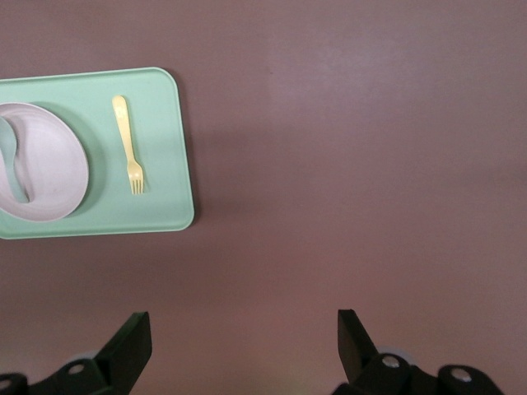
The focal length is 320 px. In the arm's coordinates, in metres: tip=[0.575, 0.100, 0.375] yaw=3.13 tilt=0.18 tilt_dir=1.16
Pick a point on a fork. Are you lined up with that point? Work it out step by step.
Fork: pixel (134, 169)
Spot straight below the gripper: (272, 172)
Offset right in the picture ≈ -0.228 m
Offset up in the picture ≈ 0.006 m
Picture right, in the arm's axes = (cos(yaw), sin(yaw)) = (cos(3.13), sin(3.13)) = (-1.000, 0.012)
Picture up, in the arm's axes = (-sin(yaw), cos(yaw)) = (-0.012, -1.000)
Move = offset right × picture right + offset up × picture up = -0.228 × (-1.000, 0.012) + 0.006 × (-0.012, -1.000) = (0.228, -0.009) m
New position = tip + move = (0.575, 0.100) + (0.228, -0.009) = (0.803, 0.091) m
Distance to move = √(0.228² + (-0.009)²) = 0.228 m
Lined up (within 0.02 m)? 0.228 ≥ 0.02, so no
